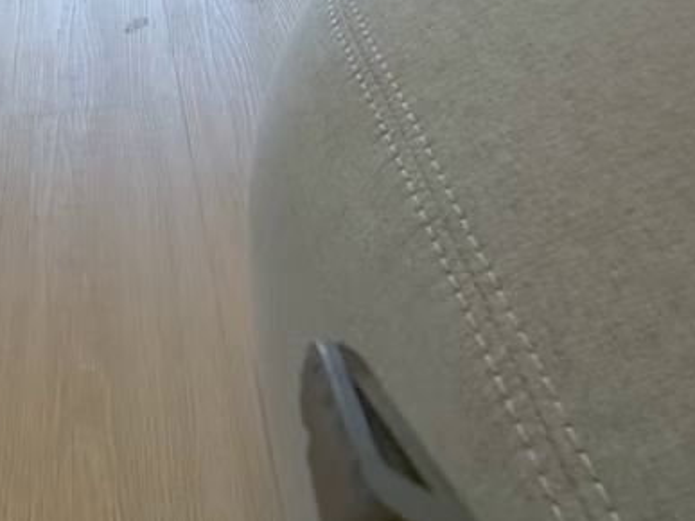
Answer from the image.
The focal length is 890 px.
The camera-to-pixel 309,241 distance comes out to 330 mm.
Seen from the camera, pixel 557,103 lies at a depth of 268 mm.
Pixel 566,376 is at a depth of 208 mm.
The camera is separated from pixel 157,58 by 956 mm.
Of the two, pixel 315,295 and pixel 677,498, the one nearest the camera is pixel 677,498.
